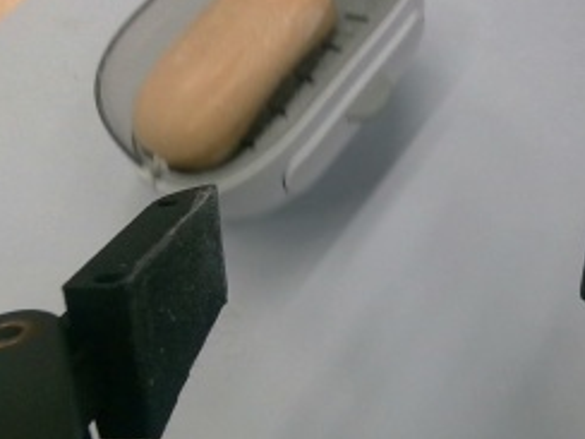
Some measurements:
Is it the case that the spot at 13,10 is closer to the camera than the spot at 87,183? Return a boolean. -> False
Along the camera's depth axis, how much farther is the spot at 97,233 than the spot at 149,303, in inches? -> The front-to-back separation from the spot at 149,303 back to the spot at 97,233 is 6.1 inches.
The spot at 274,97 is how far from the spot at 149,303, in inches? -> The spot at 149,303 and the spot at 274,97 sit about 4.5 inches from each other.
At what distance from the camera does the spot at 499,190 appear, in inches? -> Along the camera's viewing axis, the spot at 499,190 is 8.4 inches out.
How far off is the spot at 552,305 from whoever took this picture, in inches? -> The depth of the spot at 552,305 is 7.7 inches.
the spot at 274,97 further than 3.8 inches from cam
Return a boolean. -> True
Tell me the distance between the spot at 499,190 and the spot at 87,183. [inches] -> In the real scene, the spot at 499,190 and the spot at 87,183 are separated by 7.1 inches, point to point.
